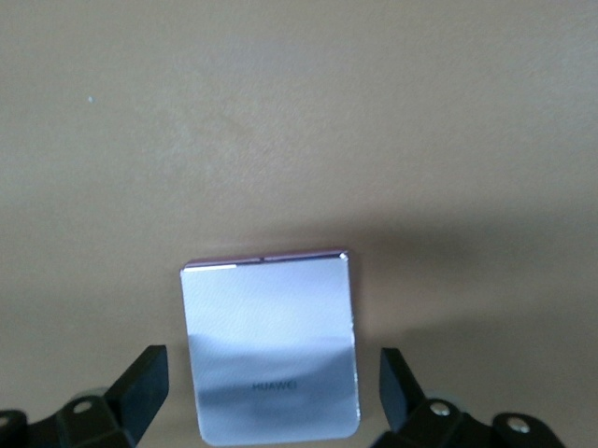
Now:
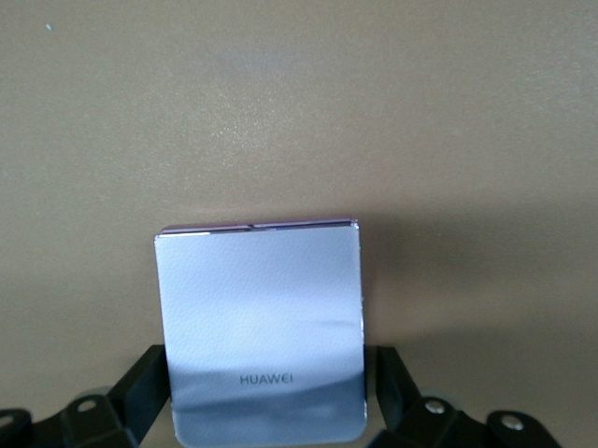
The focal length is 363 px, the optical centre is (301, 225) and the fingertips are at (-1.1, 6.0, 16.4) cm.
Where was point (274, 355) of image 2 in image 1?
[280, 366]
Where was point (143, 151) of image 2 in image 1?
[167, 198]
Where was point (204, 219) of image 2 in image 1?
[220, 252]
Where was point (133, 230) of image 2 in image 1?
[160, 262]
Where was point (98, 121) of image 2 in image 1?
[131, 173]
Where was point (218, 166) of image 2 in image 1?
[230, 208]
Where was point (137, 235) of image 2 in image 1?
[165, 267]
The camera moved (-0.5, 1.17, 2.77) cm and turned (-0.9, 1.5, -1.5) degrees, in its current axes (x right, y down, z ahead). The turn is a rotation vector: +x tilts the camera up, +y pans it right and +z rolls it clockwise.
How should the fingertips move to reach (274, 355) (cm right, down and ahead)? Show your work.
In image 1: (280, 366)
Lens distortion: small
Without the rotation = (280, 366) rotated by (0.9, -1.5, 1.5) degrees = (267, 359)
Shift in x = 267 - 274 = -7 px, too small to triangulate
Depth ≈ 13.0 cm
Right of the camera = (x - centre x) * depth / focal length = (274 - 301) * 13.0 / 363 = -1.0 cm
Down from the camera = (y - centre y) * depth / focal length = (355 - 225) * 13.0 / 363 = 4.7 cm
From the fingertips = (right, down, depth) - fingertips = (-1.0, 4.7, 13.0) - (-1.1, 6.0, 16.4) = (0.1, -1.3, -3.4) cm
Would closing now pinch that exact spot? maybe
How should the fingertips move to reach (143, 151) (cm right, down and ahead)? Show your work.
In image 1: (167, 198)
Lens distortion: small
Without the rotation = (167, 198) rotated by (0.9, -1.5, 1.5) degrees = (157, 188)
Shift in y = 188 - 151 = 37 px
Pixels from centre = 188 - 225 = -37 px
Depth = (focal length * move down - pixels from centre * move ahead) / shift = (363 * 1.17 - (-37) * 2.77) / 37 = (424.71 - (-102.49)) / 37 = 527.2 / 37 = 14.2 cm
Right of the camera = (x - centre x) * depth / focal length = (143 - 301) * 14.2 / 363 = -6.2 cm
Down from the camera = (y - centre y) * depth / focal length = (151 - 225) * 14.2 / 363 = -2.9 cm
From the fingertips = (right, down, depth) - fingertips = (-6.2, -2.9, 14.2) - (-1.1, 6.0, 16.4) = (-5.1, -8.9, -2.2) cm
Would closing now pinch that exact spot? no
